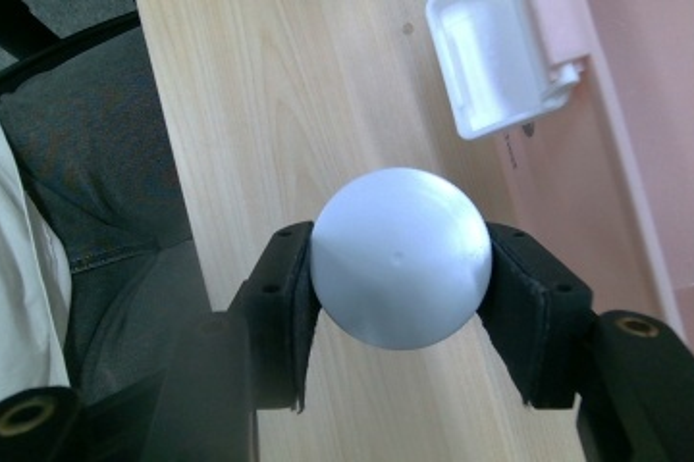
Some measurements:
Query: Before I do anything, I need to know how wide the white ball at (401, 243) is.
1: 4 cm 2: 7 cm
Result: 1
